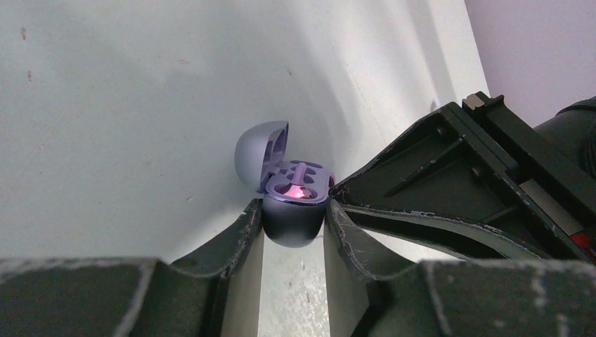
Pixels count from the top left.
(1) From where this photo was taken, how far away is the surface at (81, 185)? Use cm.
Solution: 11.0 cm
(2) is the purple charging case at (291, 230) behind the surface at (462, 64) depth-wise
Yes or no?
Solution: No
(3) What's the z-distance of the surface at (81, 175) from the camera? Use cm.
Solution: 11.0 cm
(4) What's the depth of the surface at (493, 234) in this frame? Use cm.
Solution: 13.0 cm
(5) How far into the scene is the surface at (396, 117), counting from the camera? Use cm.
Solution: 29.1 cm
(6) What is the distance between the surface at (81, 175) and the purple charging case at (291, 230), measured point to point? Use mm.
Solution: 82 mm
